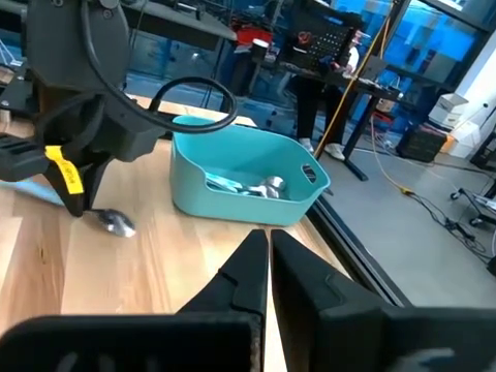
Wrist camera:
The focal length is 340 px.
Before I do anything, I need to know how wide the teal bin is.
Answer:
approx. 20.7 centimetres
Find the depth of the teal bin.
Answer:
approx. 53.0 centimetres
